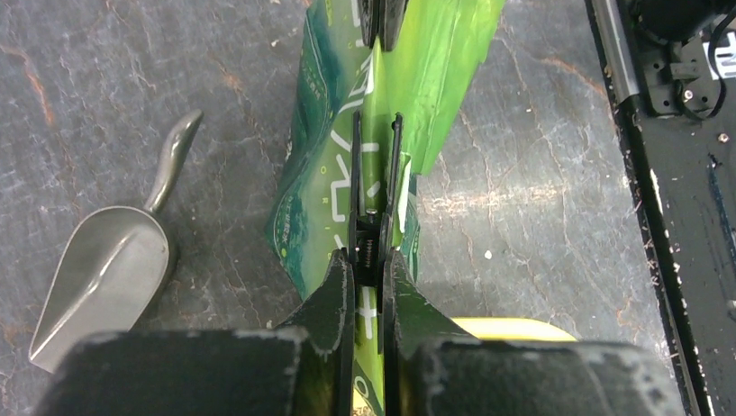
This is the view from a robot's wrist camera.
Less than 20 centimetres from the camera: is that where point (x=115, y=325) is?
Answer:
no
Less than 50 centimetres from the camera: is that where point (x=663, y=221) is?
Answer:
yes
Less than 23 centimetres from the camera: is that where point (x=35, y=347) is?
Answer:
no
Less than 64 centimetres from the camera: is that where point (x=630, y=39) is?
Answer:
yes
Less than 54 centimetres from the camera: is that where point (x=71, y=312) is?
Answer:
yes
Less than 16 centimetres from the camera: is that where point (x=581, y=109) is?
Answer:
no
